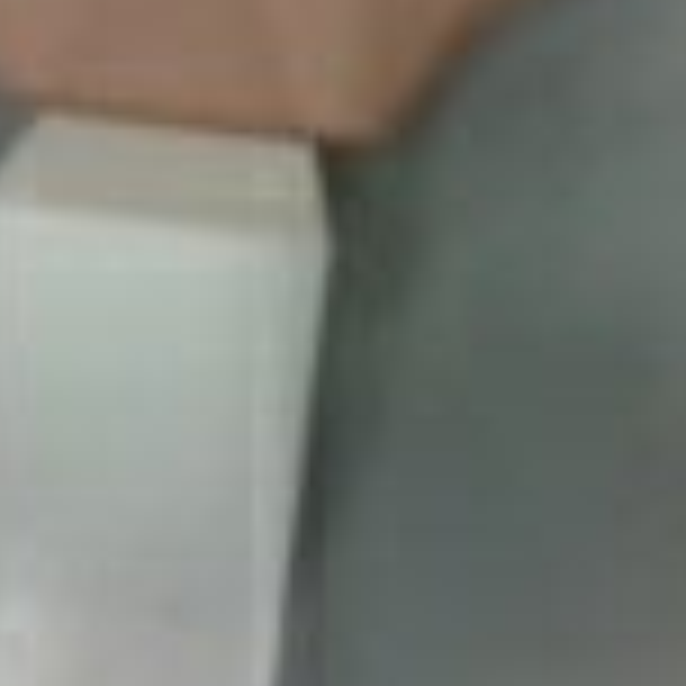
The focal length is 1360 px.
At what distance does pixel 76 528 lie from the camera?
76 mm

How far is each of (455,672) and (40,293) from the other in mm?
70

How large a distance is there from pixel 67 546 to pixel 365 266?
0.155 feet

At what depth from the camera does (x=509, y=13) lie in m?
0.111

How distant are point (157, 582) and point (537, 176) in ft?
0.177

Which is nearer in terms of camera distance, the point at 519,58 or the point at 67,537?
the point at 67,537

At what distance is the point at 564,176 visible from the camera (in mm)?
115

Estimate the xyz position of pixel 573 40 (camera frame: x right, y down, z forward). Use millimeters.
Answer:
(19, -25, 112)

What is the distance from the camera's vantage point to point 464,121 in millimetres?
113

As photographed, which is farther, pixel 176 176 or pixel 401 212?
pixel 401 212

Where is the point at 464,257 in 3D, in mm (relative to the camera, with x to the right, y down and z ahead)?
(10, -7, 116)

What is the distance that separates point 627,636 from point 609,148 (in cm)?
4.5

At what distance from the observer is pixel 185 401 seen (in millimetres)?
73

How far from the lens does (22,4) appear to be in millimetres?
91

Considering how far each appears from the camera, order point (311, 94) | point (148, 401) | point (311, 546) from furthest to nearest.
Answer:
1. point (311, 546)
2. point (311, 94)
3. point (148, 401)

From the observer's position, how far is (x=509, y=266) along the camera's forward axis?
0.383 feet

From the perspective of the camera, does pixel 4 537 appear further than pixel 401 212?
No

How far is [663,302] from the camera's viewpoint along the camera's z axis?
118 millimetres

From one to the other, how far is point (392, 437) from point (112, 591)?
4.7 centimetres

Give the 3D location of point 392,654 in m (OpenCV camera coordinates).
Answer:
(0.005, 0.029, 0.127)

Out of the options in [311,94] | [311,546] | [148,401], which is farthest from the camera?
[311,546]

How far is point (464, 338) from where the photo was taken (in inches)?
4.67

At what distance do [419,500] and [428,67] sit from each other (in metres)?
0.044
